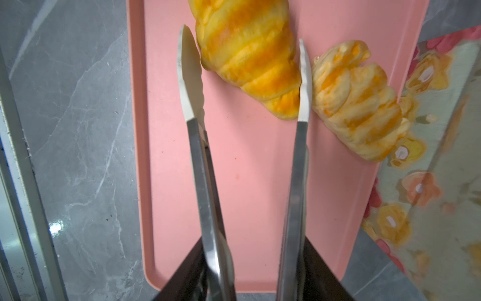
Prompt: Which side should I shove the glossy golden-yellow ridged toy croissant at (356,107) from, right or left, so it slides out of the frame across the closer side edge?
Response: left

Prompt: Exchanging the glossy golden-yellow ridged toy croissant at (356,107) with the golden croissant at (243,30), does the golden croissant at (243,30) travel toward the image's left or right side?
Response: right

